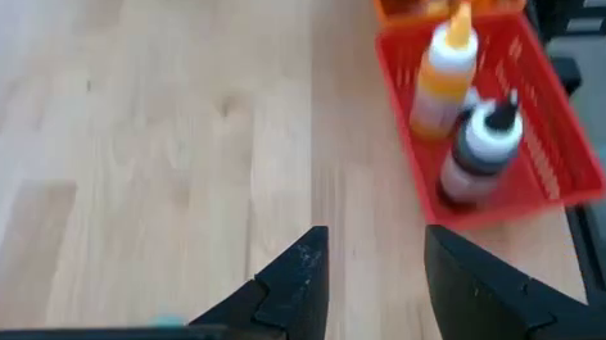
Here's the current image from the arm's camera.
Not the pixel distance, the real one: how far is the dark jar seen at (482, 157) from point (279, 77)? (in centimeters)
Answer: About 19.9 centimeters.
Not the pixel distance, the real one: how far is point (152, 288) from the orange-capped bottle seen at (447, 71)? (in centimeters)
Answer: About 24.6 centimeters.
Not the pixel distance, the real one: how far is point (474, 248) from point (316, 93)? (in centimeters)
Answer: About 28.0 centimeters.
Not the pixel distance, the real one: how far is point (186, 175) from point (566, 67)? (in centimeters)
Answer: About 32.8 centimeters.
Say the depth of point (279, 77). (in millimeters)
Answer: About 365 millimeters.
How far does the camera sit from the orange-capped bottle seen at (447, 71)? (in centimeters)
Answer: About 24.5 centimeters.
